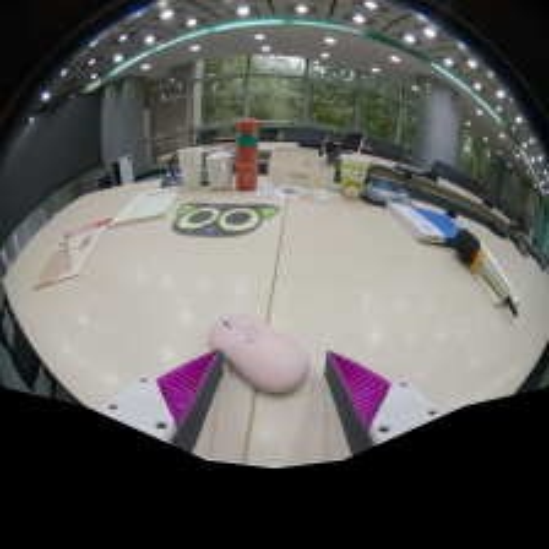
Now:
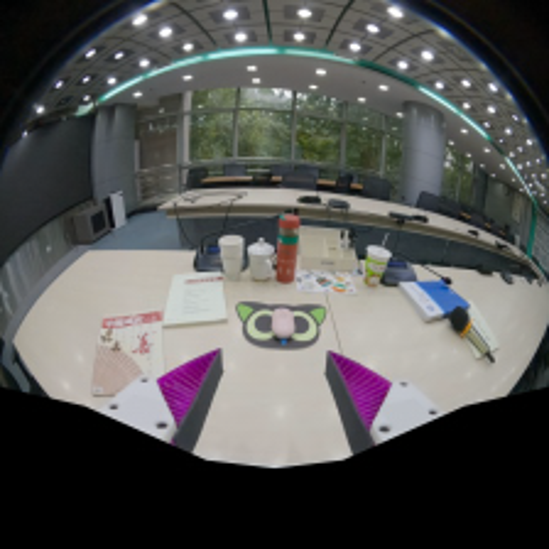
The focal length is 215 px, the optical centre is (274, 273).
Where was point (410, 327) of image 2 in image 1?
[396, 240]
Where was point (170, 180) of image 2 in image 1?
[181, 143]
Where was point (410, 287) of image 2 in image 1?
[402, 208]
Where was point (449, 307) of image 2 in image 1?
[454, 232]
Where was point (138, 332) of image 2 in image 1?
[86, 234]
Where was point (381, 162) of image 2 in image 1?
[397, 134]
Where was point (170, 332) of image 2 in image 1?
[112, 230]
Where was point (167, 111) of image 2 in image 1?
[178, 80]
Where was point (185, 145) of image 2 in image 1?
[195, 110]
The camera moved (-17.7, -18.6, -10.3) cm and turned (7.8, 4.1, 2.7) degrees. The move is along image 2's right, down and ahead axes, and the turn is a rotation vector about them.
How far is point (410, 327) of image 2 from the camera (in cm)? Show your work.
Match in image 1: (396, 240)
Lens distortion: too large to triangulate
Estimated depth ≈ 53.6 cm
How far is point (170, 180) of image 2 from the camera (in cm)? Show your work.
Match in image 1: (181, 143)
Lens distortion: too large to triangulate
Estimated depth ≈ 448.5 cm
